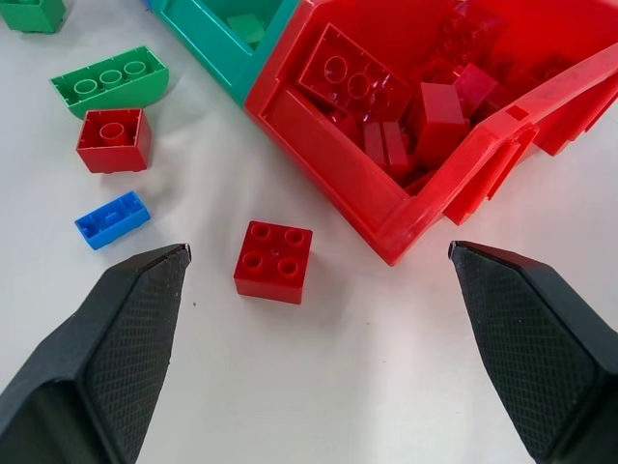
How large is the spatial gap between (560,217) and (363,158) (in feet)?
0.420

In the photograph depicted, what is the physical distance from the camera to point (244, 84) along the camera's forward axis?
0.213 metres

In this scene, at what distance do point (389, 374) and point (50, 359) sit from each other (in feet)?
0.466

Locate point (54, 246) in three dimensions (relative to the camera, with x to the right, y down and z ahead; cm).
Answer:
(-12.6, 0.9, 19.4)

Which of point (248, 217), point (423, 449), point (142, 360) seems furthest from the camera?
point (248, 217)

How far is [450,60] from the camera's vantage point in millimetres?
239

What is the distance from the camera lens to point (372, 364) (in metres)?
0.170

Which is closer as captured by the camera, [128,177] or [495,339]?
[495,339]

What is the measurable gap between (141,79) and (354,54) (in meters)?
0.126

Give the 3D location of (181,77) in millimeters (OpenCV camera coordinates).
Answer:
(-85, -106, 267)

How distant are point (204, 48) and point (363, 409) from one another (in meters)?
0.218

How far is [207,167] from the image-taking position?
22.9 centimetres

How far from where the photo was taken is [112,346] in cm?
6.2

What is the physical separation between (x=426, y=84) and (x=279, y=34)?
0.261 ft

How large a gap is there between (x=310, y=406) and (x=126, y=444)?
0.108m

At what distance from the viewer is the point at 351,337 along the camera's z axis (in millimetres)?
177

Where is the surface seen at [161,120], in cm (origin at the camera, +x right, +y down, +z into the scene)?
(-9.1, -7.1, 24.7)

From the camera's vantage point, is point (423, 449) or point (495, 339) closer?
point (495, 339)

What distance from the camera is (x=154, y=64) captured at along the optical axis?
237 mm

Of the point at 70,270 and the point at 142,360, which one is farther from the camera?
the point at 70,270

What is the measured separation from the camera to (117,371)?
63 mm

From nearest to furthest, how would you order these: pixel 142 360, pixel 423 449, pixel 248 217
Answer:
pixel 142 360
pixel 423 449
pixel 248 217

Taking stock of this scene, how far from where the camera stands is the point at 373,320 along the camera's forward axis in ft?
0.596
